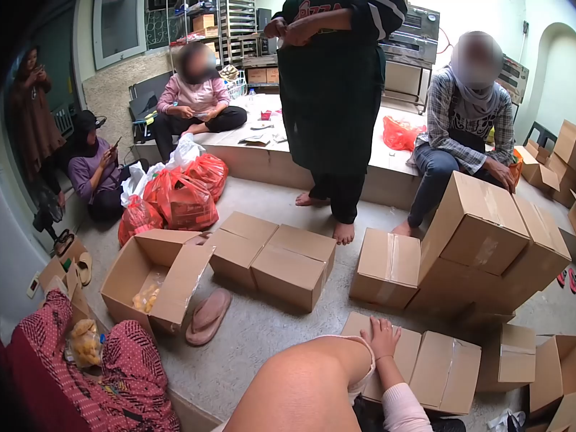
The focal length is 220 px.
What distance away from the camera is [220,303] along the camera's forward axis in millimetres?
770

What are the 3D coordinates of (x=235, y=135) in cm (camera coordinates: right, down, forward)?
(-36.9, -55.4, 143.5)

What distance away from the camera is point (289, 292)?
714 mm

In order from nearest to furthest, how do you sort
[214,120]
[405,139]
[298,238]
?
[298,238]
[405,139]
[214,120]

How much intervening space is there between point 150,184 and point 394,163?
4.570ft

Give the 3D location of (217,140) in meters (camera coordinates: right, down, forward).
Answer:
(-0.506, -0.530, 1.437)

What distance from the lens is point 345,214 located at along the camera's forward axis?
102.2 cm

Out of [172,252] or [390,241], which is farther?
[172,252]

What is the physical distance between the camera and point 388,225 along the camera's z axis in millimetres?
1068

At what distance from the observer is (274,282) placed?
72.8 cm

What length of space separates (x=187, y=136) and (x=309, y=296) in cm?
120.8

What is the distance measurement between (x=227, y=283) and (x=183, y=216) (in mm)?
402

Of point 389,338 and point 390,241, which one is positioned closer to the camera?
point 389,338

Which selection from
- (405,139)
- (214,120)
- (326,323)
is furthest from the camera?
(214,120)

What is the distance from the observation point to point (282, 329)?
72.3 cm

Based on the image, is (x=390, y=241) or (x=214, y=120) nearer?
(x=390, y=241)

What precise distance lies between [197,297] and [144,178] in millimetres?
913

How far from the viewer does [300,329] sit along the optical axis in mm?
717

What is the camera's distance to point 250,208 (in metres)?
1.263

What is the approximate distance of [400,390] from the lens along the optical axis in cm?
30.7

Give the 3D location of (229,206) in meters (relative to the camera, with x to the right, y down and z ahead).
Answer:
(-0.356, -0.059, 1.310)

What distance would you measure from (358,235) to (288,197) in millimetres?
483

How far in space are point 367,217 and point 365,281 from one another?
1.702 feet
